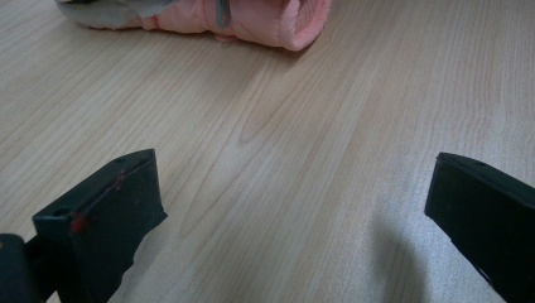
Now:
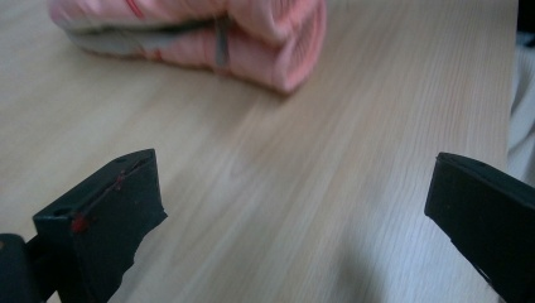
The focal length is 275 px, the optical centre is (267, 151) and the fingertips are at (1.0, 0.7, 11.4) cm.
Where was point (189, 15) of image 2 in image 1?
out of view
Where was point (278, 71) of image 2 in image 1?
[285, 25]
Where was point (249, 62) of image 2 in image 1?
[253, 19]
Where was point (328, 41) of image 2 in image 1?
out of view
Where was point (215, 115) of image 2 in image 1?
[219, 82]
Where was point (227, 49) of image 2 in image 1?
[229, 8]
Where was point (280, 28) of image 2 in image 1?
out of view
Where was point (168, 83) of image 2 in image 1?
[168, 53]
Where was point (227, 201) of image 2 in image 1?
[236, 170]
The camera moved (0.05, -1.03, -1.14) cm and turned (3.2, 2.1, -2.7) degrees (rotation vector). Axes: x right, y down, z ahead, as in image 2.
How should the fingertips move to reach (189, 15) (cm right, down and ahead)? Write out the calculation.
Match in image 1: out of view, so can't triangulate
Depth ≈ 15.7 cm
Right of the camera = (x - centre x) * depth / focal length = (189 - 267) * 15.7 / 275 = -4.5 cm
Down from the camera = (y - centre y) * depth / focal length = (15 - 151) * 15.7 / 275 = -7.8 cm
Offset = (right, down, depth) - fingertips = (-4.5, -7.8, 15.7) - (1.0, 0.7, 11.4) = (-5.5, -8.5, 4.3) cm
If I closed now, would that point be between the fingertips? no
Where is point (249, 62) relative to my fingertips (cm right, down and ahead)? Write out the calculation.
Match in image 1: (253, 19)
Lens distortion: small
With the camera's turn undone = (253, 19) rotated by (-3.2, -2.1, 2.7) degrees = (249, 36)
Shift in y = 36 - 62 = -26 px
Pixels from centre = 36 - 151 = -115 px
Depth = (focal length * move down - pixels from centre * move ahead) / shift = (275 * (-1.03) - (-115) * (-1.14)) / (-26) = (-283.25 - 131.1) / (-26) = -414.35 / (-26) = 15.9 cm
Right of the camera = (x - centre x) * depth / focal length = (249 - 267) * 15.9 / 275 = -1.0 cm
Down from the camera = (y - centre y) * depth / focal length = (62 - 151) * 15.9 / 275 = -5.1 cm
Offset = (right, down, depth) - fingertips = (-1.0, -5.1, 15.9) - (1.0, 0.7, 11.4) = (-2.0, -5.8, 4.5) cm
If I closed now, would that point be between the fingertips? no
